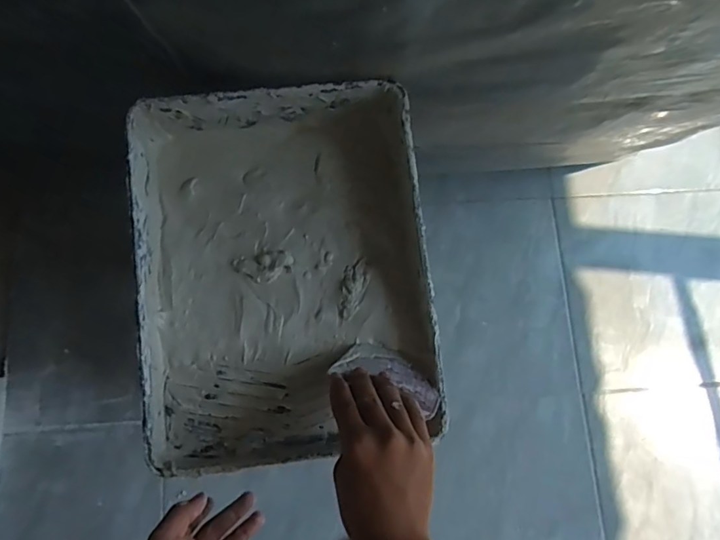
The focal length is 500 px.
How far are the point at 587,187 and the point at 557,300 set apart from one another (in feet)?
0.803

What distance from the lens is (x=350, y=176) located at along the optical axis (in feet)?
1.756

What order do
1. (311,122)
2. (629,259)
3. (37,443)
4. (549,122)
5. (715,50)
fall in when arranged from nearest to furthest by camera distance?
(715,50), (311,122), (549,122), (37,443), (629,259)

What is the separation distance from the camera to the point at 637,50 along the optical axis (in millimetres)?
417

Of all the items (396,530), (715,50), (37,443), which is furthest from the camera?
(37,443)

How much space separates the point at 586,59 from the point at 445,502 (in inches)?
30.34

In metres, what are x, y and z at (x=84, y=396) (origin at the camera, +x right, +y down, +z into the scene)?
(-0.521, 0.240, 0.926)

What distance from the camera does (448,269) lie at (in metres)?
1.007

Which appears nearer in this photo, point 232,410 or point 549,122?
point 232,410

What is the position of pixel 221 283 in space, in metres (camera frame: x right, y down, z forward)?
(-0.141, 0.013, 0.500)

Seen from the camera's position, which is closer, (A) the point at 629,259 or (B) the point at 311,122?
(B) the point at 311,122

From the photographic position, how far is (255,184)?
0.530 meters

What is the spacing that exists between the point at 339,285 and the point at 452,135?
0.897 ft

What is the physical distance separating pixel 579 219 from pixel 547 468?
0.491m

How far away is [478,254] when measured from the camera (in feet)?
3.291

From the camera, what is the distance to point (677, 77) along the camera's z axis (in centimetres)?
49.2

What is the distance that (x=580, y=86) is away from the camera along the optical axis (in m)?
0.500

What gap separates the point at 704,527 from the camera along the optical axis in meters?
0.928

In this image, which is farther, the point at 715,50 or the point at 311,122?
the point at 311,122

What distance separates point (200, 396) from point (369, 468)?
0.654 feet

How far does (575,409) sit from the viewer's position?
0.960 m

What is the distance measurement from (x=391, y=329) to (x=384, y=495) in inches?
6.94

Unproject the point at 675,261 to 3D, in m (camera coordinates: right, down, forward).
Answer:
(0.635, -0.017, 1.033)
